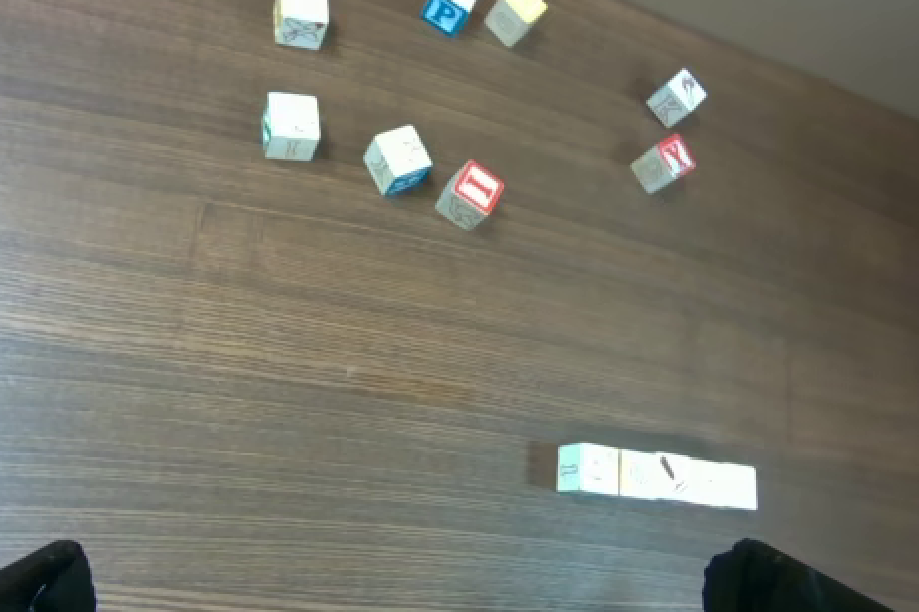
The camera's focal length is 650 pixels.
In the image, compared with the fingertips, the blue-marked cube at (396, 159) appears higher.
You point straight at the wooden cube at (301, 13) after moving 7.4 centimeters left and 8.0 centimeters up.
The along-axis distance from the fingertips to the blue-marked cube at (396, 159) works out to 35.9 centimeters.
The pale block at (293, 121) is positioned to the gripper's left.
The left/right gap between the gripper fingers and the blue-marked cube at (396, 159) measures 1.3 centimeters left.
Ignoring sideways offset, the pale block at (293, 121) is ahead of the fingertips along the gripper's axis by 34.9 centimeters.
